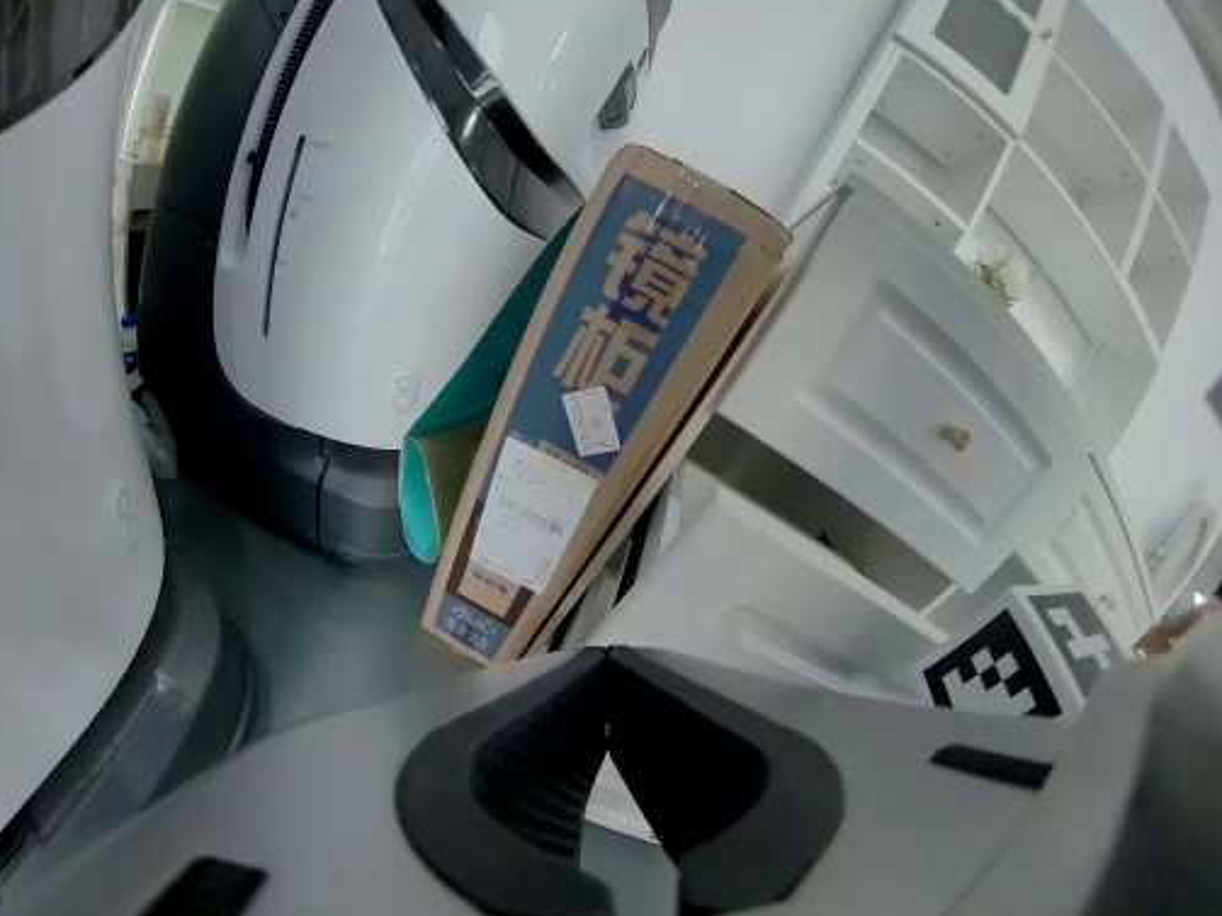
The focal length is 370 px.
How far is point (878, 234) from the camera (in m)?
0.22
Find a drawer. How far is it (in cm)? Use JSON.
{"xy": [892, 382], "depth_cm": 26.0}
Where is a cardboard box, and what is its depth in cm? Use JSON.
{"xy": [666, 266], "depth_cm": 25.8}
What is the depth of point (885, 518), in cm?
30.6
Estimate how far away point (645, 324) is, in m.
0.28
